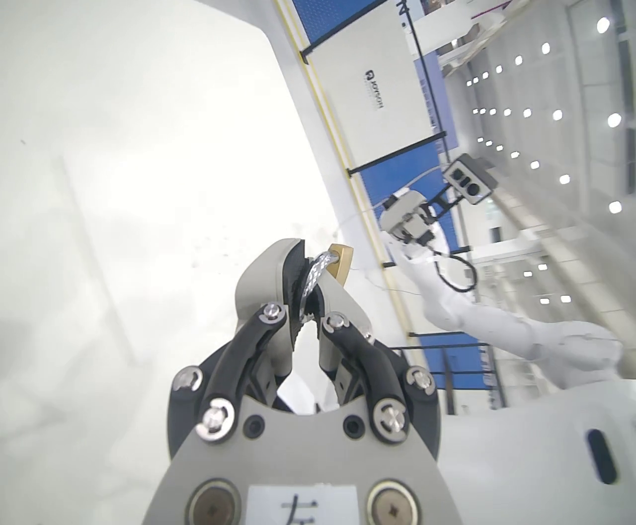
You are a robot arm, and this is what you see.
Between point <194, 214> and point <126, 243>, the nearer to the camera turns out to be point <126, 243>.
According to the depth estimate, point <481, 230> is 5.348 metres from the camera.
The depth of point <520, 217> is 5.253 metres.
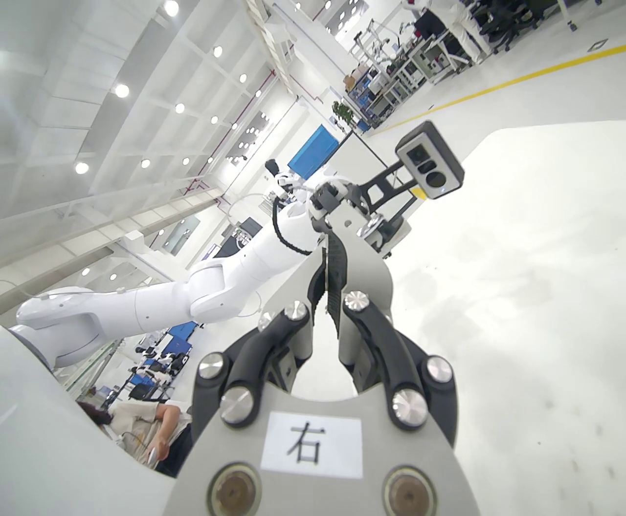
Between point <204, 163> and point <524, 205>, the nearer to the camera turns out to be point <524, 205>.
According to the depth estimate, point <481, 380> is 0.250 metres from the camera.
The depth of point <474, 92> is 2.872 metres.
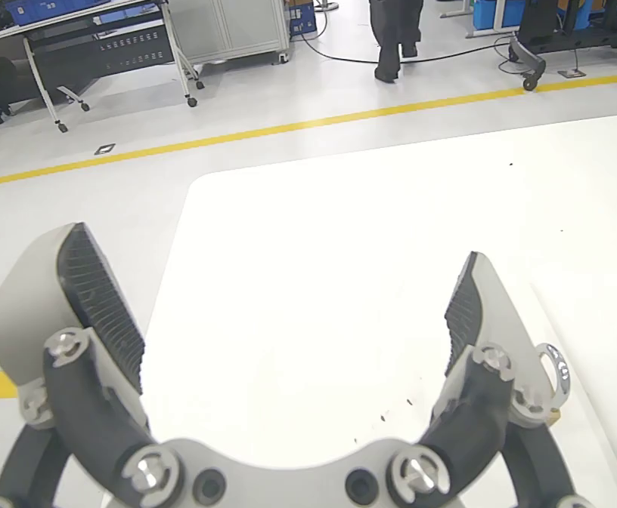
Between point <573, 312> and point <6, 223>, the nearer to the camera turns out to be point <573, 312>.
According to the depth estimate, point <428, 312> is 0.323 metres from the camera.
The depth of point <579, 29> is 2.112 metres.
